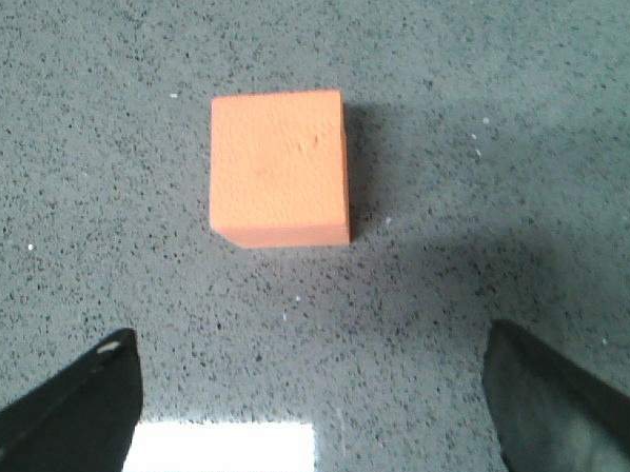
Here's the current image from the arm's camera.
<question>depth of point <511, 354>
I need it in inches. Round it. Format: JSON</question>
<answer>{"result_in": 4}</answer>
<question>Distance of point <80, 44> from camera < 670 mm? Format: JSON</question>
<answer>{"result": true}</answer>
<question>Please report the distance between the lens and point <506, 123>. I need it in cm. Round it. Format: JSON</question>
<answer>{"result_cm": 29}</answer>
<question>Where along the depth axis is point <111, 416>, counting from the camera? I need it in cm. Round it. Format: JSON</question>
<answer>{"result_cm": 10}</answer>
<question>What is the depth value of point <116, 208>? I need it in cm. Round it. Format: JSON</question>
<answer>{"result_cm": 30}</answer>
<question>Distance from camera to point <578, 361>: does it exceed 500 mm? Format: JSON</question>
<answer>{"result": false}</answer>
